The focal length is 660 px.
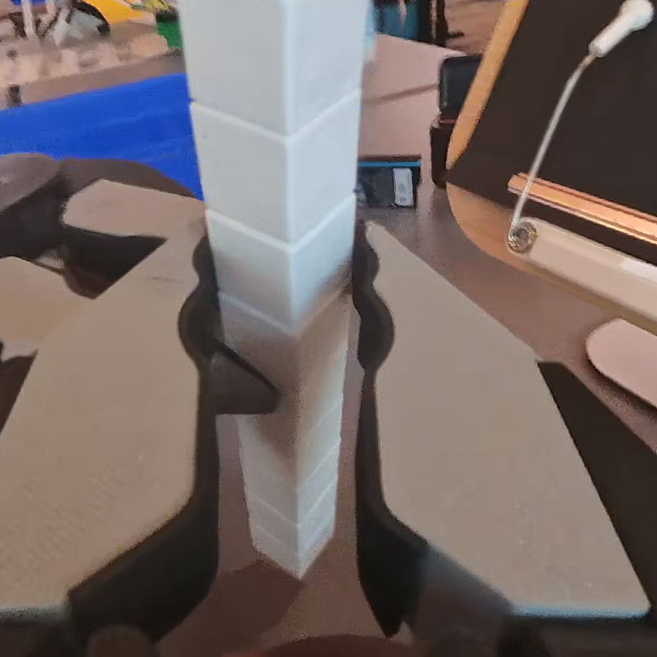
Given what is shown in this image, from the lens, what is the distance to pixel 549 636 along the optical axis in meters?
0.065

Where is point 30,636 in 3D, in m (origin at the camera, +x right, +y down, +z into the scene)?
(-0.027, 0.028, 0.061)

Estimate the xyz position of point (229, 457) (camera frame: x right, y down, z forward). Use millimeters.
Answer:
(-45, 57, 300)

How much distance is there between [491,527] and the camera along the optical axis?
73mm

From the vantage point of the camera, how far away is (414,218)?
489 millimetres

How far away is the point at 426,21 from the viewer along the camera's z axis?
4055 mm

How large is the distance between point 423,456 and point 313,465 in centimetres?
8.6

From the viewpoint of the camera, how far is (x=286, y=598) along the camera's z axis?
24.1cm

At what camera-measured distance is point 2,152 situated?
499 mm

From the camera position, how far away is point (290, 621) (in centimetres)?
23.3

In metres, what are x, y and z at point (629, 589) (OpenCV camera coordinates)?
(0.029, 0.025, 0.069)

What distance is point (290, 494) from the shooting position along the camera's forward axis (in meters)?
0.164

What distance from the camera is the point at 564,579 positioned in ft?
0.227
